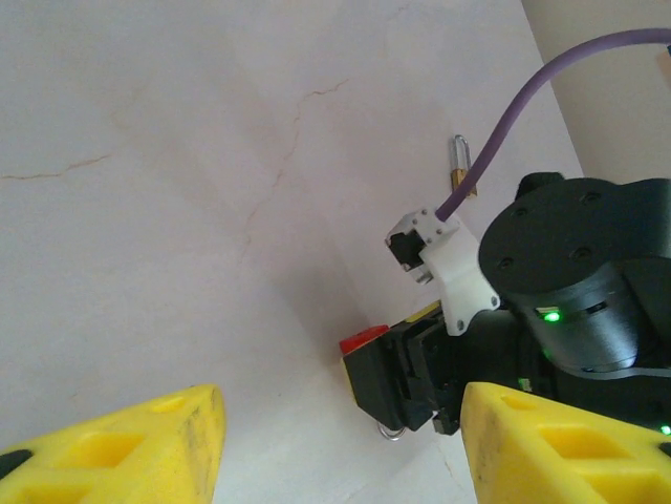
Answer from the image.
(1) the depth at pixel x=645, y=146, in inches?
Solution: 24.0 inches.
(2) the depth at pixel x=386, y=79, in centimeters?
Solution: 43.2 centimeters.
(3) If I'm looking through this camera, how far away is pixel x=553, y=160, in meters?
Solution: 0.582 meters.
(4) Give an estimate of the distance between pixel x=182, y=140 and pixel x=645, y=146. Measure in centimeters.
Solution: 65.8 centimeters.
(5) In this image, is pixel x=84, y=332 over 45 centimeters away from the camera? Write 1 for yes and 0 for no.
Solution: 0
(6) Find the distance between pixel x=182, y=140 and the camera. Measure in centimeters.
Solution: 29.9 centimeters.
